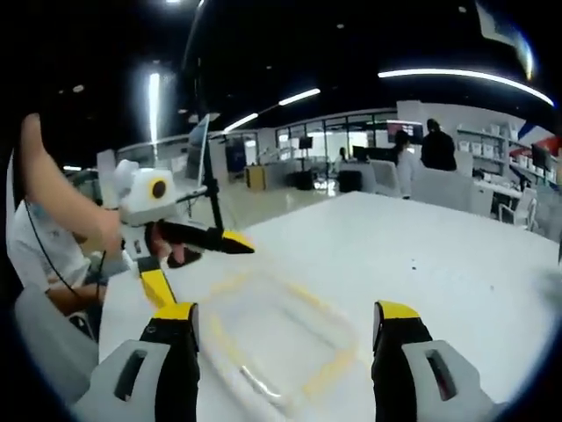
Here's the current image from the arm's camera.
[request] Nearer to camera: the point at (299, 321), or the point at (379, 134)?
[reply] the point at (299, 321)
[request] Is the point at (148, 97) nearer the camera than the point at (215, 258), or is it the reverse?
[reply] the point at (215, 258)
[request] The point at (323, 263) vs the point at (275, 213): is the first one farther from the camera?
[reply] no
